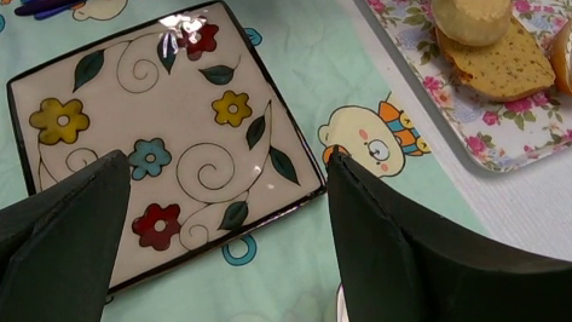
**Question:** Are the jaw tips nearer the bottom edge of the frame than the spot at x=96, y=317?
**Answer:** no

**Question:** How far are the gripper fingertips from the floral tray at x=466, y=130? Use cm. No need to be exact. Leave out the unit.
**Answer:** 31

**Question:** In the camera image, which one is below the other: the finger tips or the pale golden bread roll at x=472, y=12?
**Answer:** the finger tips

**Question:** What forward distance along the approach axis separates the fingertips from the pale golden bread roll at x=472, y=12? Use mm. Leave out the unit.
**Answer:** 218

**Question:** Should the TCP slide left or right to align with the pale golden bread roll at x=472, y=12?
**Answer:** right

